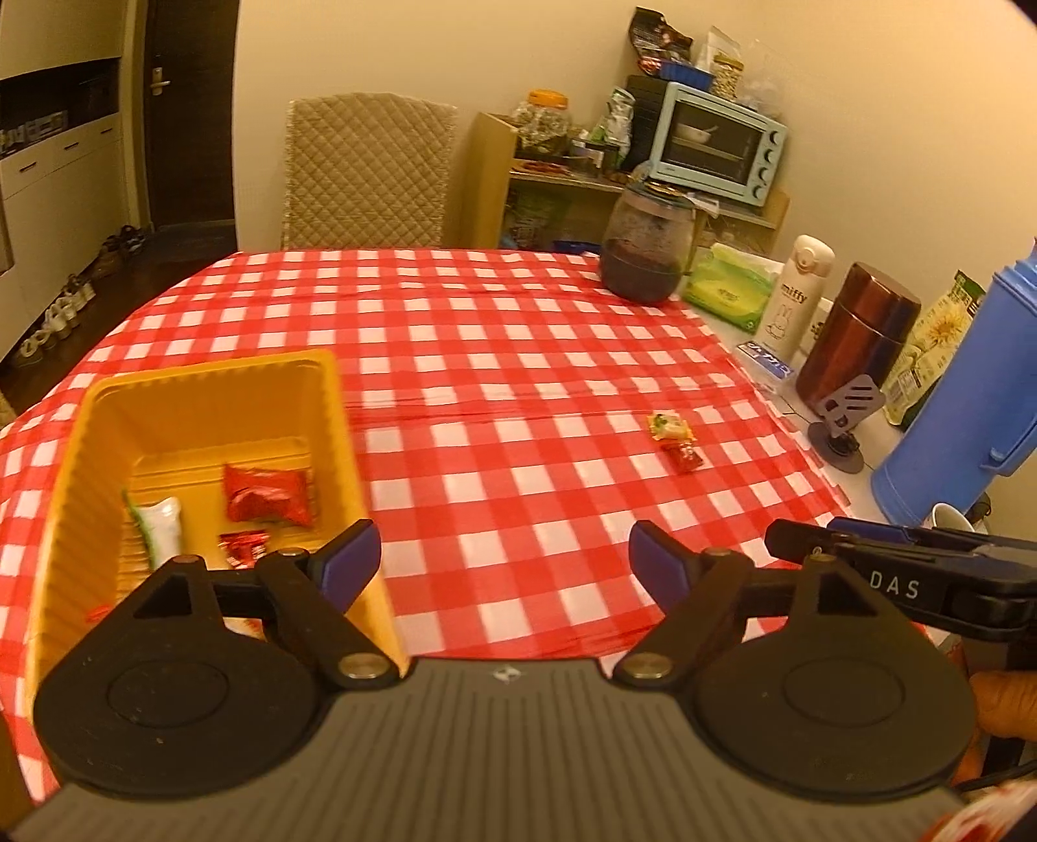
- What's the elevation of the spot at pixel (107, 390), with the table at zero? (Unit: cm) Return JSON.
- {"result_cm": 6.5}
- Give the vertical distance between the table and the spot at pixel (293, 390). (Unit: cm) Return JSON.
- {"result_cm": 4.2}
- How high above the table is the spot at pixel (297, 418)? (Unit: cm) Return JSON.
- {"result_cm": 1.8}
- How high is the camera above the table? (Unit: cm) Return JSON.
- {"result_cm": 28.5}
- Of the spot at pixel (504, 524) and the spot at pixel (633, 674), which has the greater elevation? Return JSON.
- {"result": "spot at pixel (633, 674)"}
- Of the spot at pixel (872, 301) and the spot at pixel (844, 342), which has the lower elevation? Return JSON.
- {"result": "spot at pixel (844, 342)"}
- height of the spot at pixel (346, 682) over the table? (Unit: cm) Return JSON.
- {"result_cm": 21.8}
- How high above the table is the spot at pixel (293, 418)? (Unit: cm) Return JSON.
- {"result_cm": 1.9}
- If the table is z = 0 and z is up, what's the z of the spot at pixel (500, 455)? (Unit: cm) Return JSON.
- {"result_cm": 0.0}
